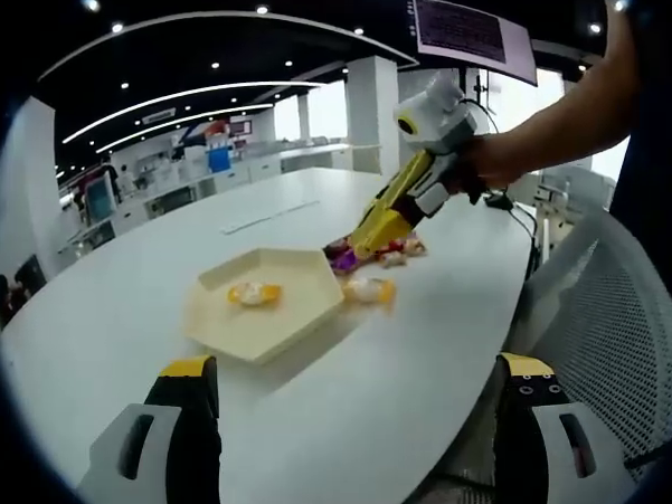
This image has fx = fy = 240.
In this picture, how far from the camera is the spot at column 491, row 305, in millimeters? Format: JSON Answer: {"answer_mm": 252}
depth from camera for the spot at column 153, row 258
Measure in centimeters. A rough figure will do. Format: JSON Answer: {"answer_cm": 47}
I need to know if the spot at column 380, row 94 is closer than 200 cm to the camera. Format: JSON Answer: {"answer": false}
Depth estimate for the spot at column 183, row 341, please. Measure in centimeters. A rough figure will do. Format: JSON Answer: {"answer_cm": 24}
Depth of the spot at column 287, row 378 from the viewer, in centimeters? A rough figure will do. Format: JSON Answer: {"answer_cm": 20}
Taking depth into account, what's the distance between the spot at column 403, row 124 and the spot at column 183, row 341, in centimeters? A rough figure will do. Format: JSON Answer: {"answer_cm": 37}
